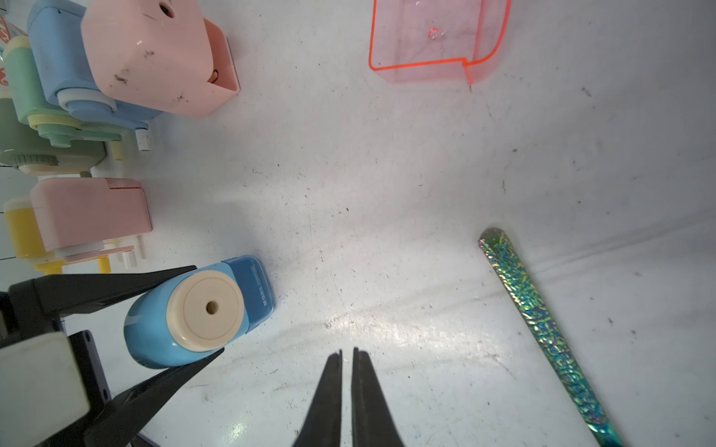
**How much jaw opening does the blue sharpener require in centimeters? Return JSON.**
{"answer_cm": 5}

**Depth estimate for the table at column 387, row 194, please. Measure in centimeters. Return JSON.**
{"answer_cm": 17}

